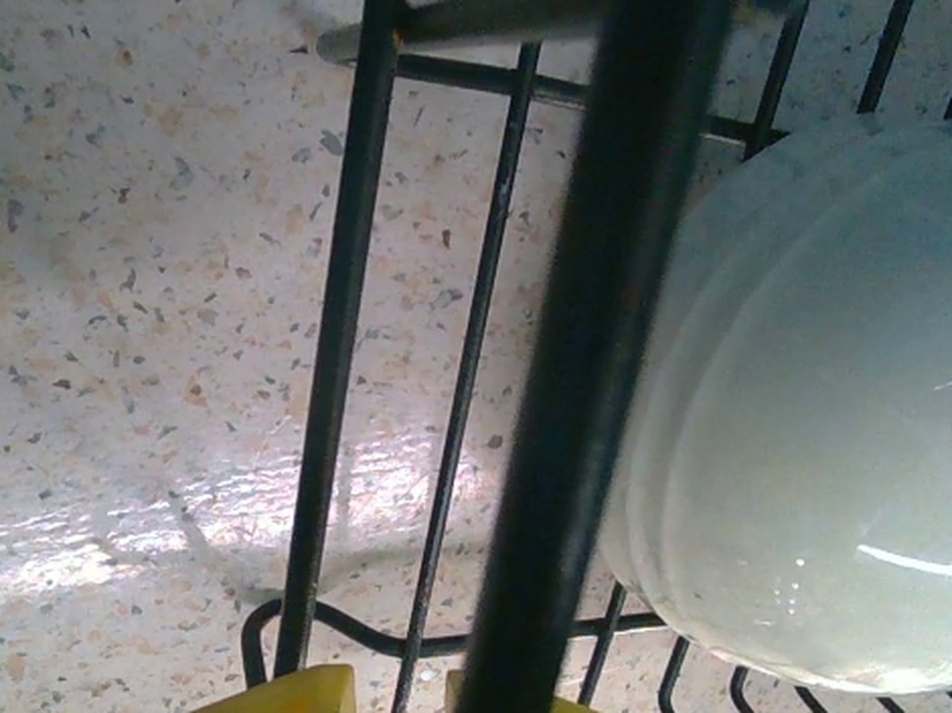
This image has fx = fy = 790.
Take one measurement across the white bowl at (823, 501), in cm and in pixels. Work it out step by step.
True size ≈ 9.5 cm
Edges: (819, 130), (819, 683)
Apparent size = 683 - 130 = 553 px
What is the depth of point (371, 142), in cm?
7.8
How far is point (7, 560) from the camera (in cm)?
14.5
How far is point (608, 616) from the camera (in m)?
0.203
